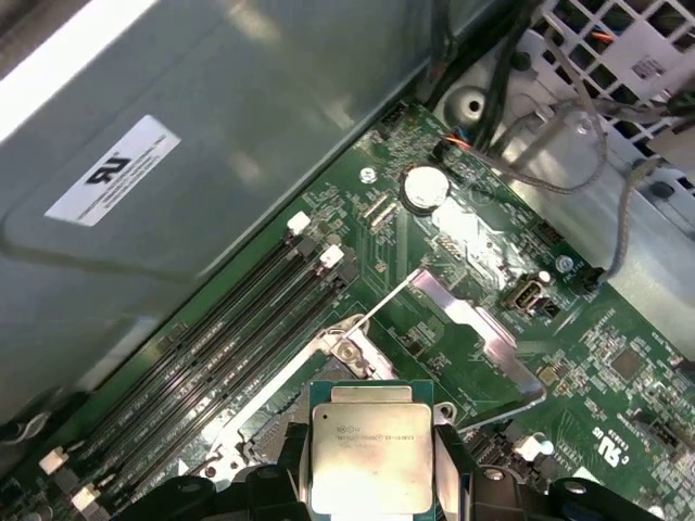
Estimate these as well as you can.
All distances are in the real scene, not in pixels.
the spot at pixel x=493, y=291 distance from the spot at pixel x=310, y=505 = 11.9 centimeters
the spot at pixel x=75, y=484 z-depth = 17.4 centimeters
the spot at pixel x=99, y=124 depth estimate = 7.9 centimeters
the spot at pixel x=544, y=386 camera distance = 19.5 centimeters
